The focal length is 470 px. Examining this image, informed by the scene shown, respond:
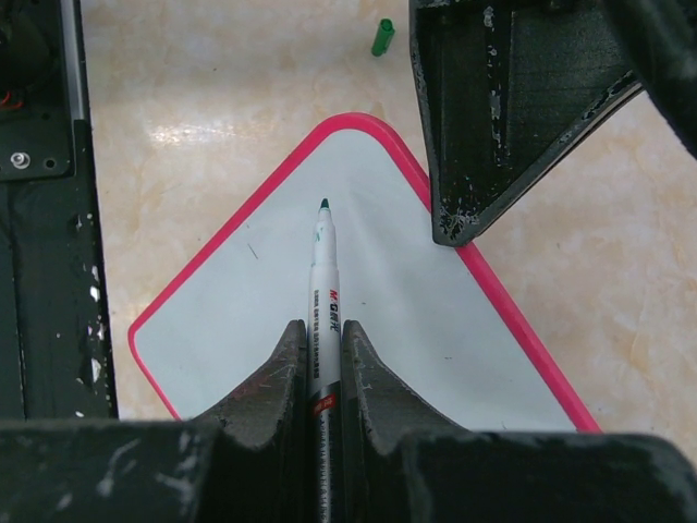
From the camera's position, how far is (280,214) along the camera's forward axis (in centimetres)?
21.9

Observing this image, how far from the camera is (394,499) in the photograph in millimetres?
30

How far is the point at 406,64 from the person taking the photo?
1.432ft

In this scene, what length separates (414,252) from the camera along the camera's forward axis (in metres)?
0.188

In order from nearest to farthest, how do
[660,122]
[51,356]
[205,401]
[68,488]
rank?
[68,488] < [205,401] < [51,356] < [660,122]

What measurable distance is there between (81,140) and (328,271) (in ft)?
1.107

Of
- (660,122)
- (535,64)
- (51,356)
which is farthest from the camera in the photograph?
(660,122)

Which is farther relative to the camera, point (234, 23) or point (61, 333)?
point (234, 23)

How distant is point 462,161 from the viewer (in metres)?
0.152

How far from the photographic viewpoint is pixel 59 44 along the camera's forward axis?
38.5 cm

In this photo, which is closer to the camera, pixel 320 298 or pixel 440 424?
pixel 440 424

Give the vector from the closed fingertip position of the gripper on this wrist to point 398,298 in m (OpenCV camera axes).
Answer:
(0.027, -0.006, 0.051)

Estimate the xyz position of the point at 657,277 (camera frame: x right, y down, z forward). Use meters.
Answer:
(0.293, 0.015, 0.447)

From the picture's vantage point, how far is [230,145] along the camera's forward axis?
0.407 metres

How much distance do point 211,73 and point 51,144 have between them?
0.473ft

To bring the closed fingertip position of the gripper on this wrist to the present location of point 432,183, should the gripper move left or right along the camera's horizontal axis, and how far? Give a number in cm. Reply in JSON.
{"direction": "right", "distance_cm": 3.5}

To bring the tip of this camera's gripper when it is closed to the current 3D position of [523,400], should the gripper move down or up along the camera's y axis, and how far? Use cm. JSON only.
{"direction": "down", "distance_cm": 3.5}

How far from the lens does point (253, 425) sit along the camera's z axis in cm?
6.8

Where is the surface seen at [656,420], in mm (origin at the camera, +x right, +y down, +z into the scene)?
(283, 146, 431)

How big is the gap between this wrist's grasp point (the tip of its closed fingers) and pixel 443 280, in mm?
59

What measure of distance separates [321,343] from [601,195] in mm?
422

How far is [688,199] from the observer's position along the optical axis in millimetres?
461

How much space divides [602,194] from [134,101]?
0.435m

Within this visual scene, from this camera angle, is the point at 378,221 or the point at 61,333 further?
the point at 61,333

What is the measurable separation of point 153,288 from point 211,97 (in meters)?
0.172

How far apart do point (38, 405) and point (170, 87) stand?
0.281m

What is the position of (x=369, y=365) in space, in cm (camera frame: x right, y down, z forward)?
(0.4, 2.2, 9.9)
